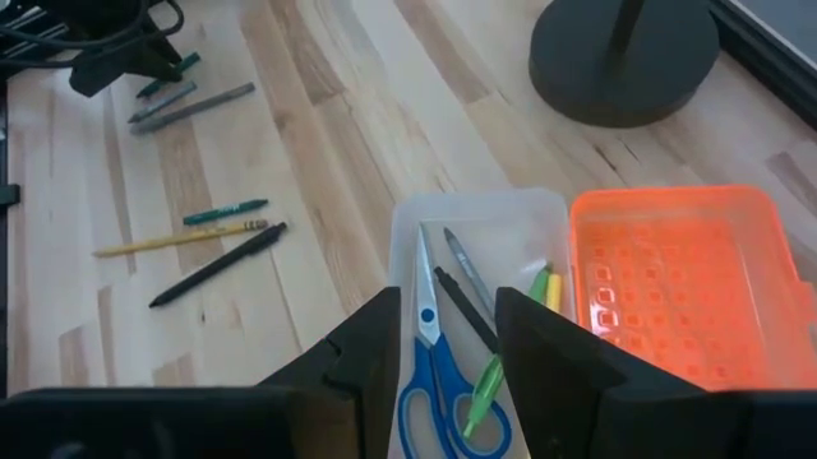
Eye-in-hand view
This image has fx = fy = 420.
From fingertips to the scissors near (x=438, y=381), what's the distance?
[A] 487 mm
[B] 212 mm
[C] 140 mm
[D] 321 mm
[B] 212 mm

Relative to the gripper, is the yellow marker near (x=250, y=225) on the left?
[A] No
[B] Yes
[B] Yes

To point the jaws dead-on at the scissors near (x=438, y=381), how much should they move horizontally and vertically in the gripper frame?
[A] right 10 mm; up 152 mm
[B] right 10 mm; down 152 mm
[B] right 10 mm; down 152 mm

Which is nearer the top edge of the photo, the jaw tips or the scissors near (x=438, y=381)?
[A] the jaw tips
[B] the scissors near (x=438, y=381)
[A] the jaw tips

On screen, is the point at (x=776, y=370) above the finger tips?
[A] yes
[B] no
[B] no

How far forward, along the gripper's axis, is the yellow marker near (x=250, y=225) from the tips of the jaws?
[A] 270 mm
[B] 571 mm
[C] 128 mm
[A] 270 mm

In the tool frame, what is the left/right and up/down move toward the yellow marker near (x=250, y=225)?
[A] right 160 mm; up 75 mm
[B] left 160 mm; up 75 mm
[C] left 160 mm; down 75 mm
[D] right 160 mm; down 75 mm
[C] left 160 mm; down 75 mm

